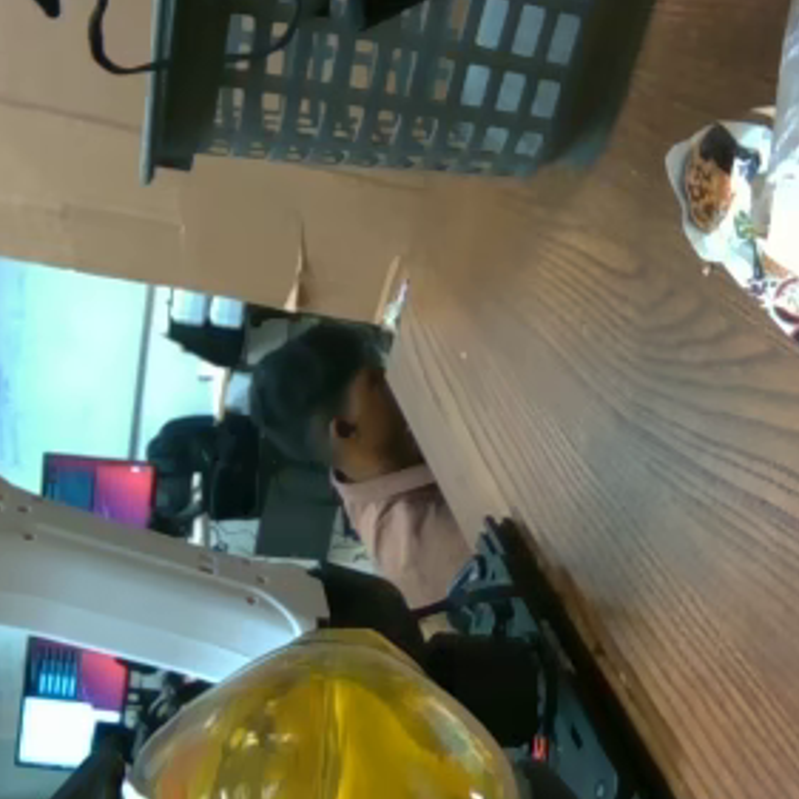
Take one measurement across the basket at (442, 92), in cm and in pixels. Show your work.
Real span: about 24.6 cm
Edges: (162, 70), (586, 67)
Span in pixels = sqrt((586 - 162)^2 + (70 - 67)^2) = 424 px
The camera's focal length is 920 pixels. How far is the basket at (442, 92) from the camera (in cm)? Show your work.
Depth = focal length * real span / span in pixels = 920 * 24.6 / 424 = 53.4 cm
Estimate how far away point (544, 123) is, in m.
0.561
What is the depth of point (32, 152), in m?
0.877
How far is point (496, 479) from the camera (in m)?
0.690
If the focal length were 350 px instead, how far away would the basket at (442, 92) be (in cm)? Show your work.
Depth = focal length * real span / span in pixels = 350 * 24.6 / 424 = 20.3 cm
